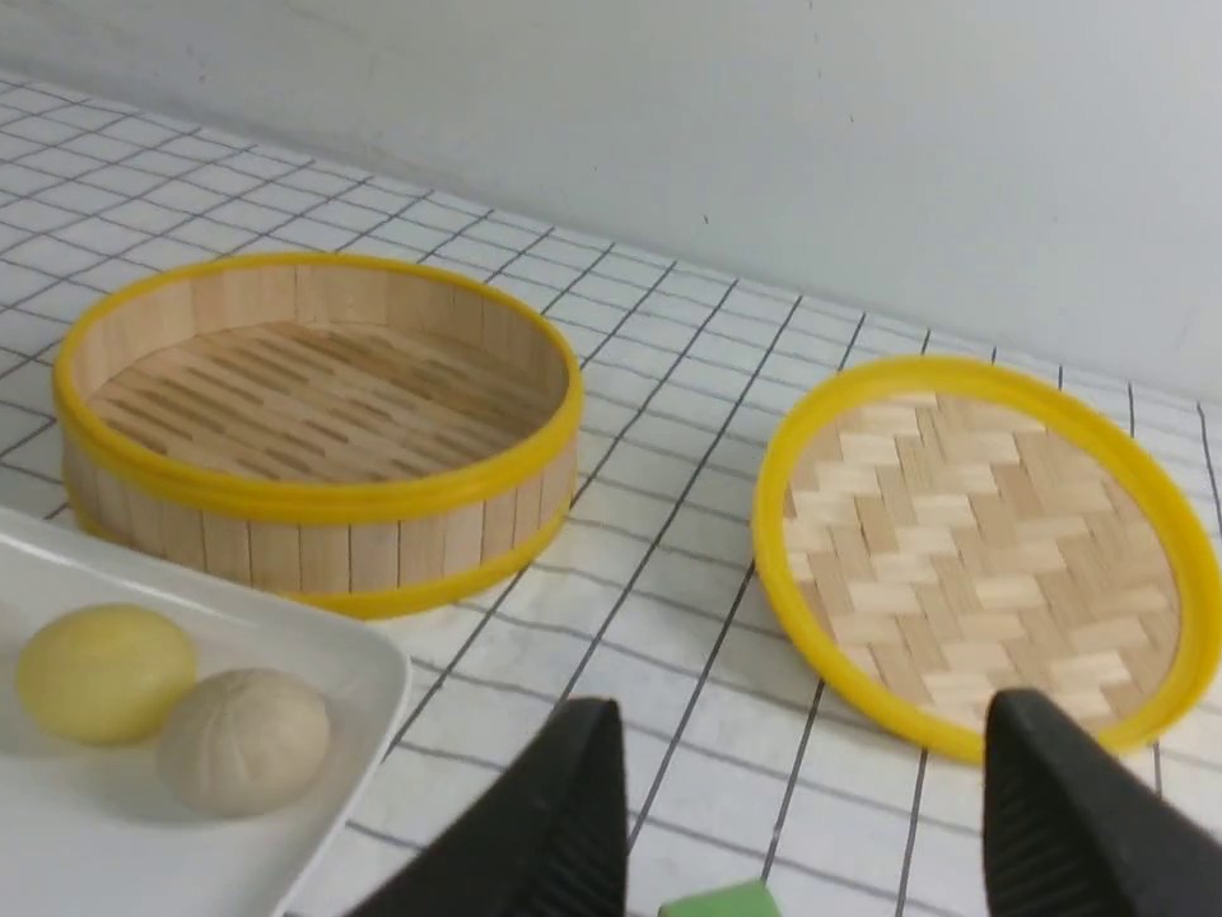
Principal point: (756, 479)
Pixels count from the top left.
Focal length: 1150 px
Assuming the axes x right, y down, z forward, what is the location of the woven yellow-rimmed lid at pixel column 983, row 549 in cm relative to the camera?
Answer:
10.8, 3.3, 55.1
